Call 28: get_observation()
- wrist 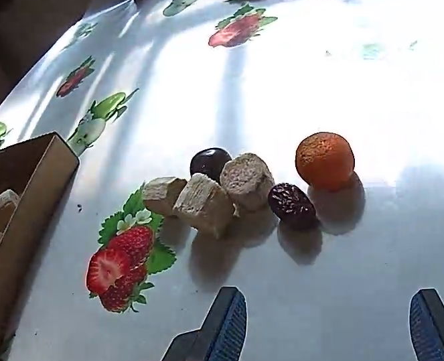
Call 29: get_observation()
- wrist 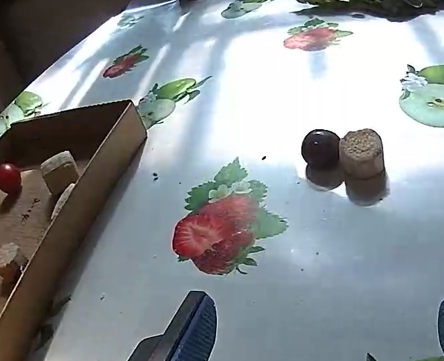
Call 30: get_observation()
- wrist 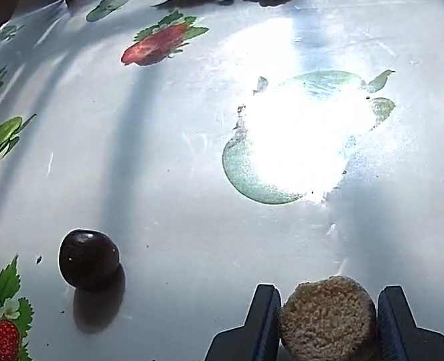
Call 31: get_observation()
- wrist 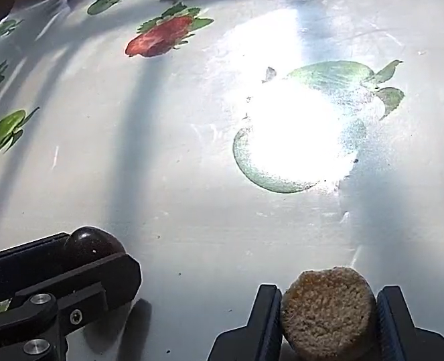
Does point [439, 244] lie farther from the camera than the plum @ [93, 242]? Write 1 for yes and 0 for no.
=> 0
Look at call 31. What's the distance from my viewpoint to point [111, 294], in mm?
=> That's 141 mm.
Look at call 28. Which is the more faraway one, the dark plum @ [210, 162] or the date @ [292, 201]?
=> Probably the dark plum.
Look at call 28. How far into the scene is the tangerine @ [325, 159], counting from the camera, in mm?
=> The camera is 201 mm from the tangerine @ [325, 159].
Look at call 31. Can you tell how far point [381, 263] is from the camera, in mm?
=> Its depth is about 130 mm.
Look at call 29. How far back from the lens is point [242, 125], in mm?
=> Roughly 330 mm from the viewpoint.
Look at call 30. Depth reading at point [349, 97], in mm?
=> About 194 mm from the camera.
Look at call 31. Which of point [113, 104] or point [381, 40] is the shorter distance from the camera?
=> Pretty sure it's point [381, 40].
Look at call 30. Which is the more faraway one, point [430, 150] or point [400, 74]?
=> I'd go with point [400, 74].
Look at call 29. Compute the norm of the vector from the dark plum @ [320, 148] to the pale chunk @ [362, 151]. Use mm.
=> ~28 mm
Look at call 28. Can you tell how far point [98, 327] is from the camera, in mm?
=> Roughly 235 mm from the viewpoint.
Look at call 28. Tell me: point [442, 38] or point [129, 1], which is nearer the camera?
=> It looks like point [442, 38] is nearer.
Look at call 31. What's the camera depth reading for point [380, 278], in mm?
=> 127 mm.
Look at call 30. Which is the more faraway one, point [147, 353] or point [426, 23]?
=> Probably point [426, 23].
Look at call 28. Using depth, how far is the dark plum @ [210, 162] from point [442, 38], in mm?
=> My estimate is 187 mm.
